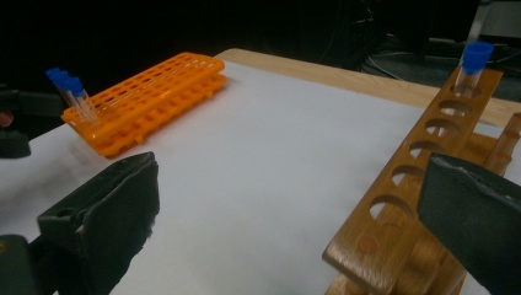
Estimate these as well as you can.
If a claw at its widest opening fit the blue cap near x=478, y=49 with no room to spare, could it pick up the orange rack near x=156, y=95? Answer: No.
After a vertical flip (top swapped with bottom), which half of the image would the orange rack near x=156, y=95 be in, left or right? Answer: Left.
